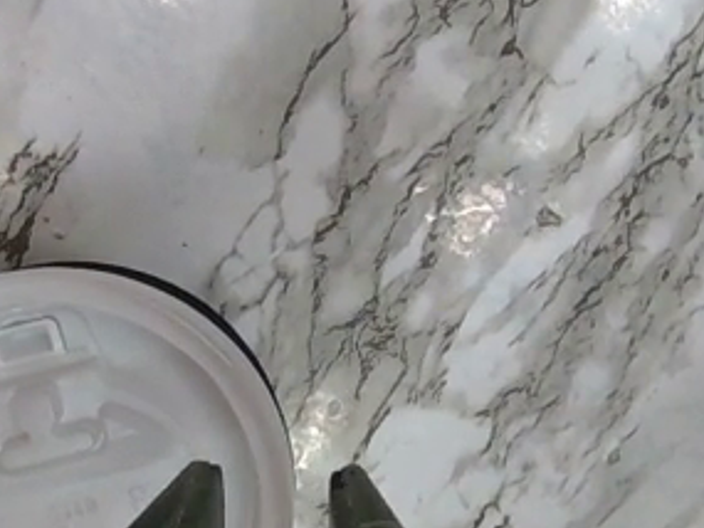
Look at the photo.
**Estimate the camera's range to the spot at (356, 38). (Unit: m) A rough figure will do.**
0.23

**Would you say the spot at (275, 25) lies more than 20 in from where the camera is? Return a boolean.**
False

